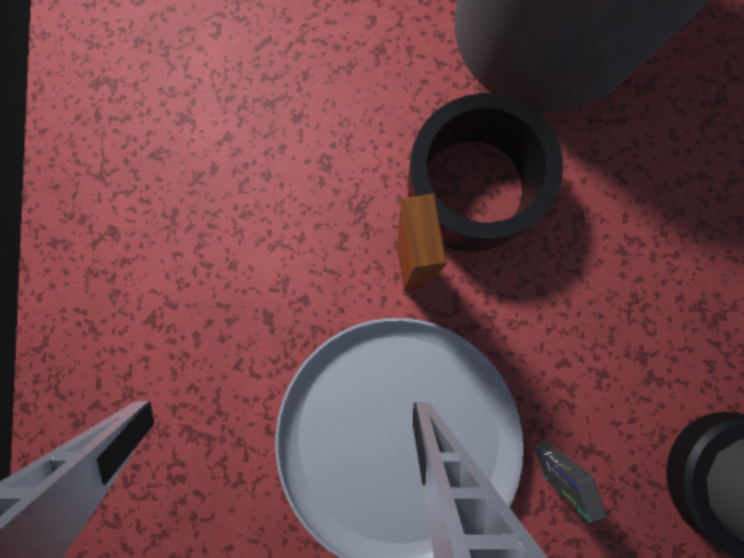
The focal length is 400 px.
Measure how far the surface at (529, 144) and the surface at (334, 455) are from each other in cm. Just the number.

25.5

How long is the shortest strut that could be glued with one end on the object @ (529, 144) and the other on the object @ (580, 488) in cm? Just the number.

14.2

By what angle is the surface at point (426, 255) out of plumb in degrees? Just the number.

90

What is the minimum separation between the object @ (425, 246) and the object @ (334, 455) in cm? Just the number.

2.0

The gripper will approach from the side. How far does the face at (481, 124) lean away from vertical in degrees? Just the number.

0

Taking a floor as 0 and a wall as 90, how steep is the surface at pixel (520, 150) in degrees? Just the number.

90

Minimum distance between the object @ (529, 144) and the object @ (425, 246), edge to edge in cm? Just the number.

1.1

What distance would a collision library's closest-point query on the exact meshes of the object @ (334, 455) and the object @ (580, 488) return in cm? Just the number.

1.2

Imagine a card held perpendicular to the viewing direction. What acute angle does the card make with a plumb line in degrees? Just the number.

83

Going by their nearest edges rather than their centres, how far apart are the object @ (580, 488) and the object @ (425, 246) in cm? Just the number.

13.4

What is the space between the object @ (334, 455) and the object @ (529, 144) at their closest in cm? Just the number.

5.8

